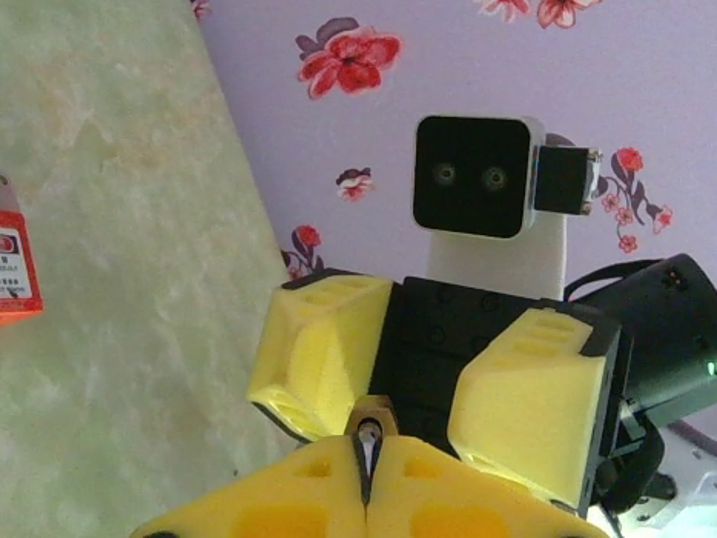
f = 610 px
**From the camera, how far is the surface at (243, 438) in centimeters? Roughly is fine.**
roughly 45 centimetres

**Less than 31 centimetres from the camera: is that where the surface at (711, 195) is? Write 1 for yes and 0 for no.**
0

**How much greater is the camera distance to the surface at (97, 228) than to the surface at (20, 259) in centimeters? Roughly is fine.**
roughly 9 centimetres

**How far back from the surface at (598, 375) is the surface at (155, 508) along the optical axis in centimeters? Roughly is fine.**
roughly 19 centimetres

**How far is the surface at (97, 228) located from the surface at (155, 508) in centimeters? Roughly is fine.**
roughly 16 centimetres

